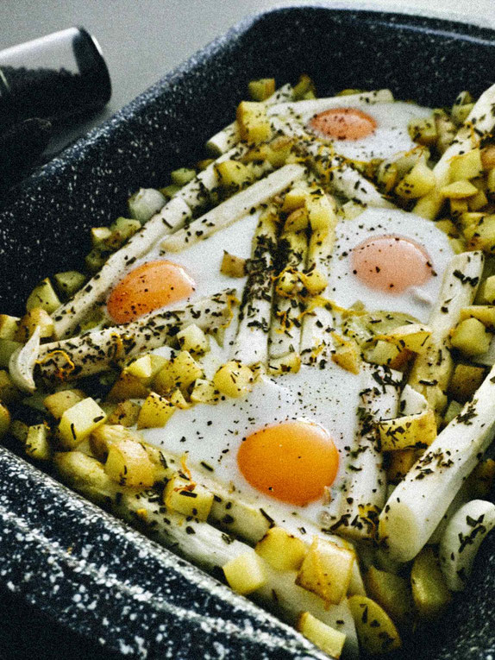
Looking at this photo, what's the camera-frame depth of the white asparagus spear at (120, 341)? Maybe 0.393 m.
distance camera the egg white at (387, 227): 0.440 m from the camera.
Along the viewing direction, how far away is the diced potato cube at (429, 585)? Close to 0.328 m.
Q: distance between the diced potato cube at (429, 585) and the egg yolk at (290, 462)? Just about 0.066 m.
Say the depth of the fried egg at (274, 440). Looks like 0.356 m.
